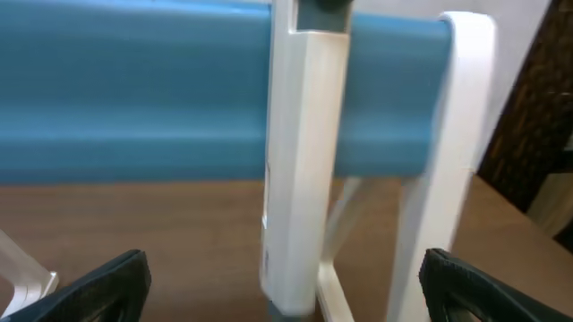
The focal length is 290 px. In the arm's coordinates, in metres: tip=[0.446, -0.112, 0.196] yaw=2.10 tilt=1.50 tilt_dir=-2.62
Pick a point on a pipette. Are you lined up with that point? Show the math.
Pipette: at (300, 134)
Where the gripper would land, going straight down: below the picture
Offset right in the picture ~ 0.003 m
Offset up in the picture ~ 0.045 m
Picture right, in the arm's axes = (cos(yaw), sin(yaw)) = (cos(2.10), sin(2.10)) = (-0.505, 0.863)
Picture up, in the arm's axes = (-sin(yaw), cos(yaw)) = (-0.863, -0.505)
Move = offset right * picture right + offset up * picture up = 0.003 * (-0.505, 0.863) + 0.045 * (-0.863, -0.505) = (-0.040, -0.020) m
Goal = tip + move = (0.446, -0.112) + (-0.040, -0.020) = (0.406, -0.132) m
Distance to move = sqrt((-0.040)**2 + (-0.020)**2) = 0.045 m
Lined up (within 0.02 m)? 0.045 >= 0.02, so no
